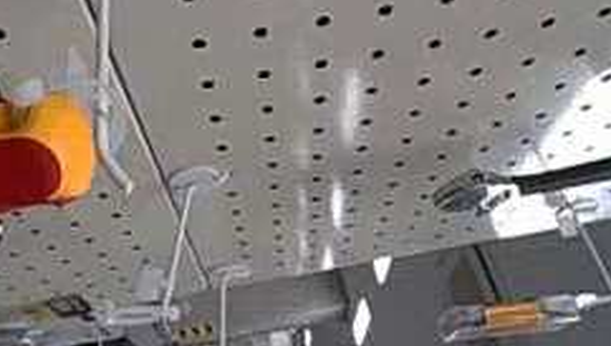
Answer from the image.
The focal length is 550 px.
Input: Give me the range from the camera to the white angled hook near column 104, row 56. If something is missing from the image, reply 'none'.
Output: 168 mm.
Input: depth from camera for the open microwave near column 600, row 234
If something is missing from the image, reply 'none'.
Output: none
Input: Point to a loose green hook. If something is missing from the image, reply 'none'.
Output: none
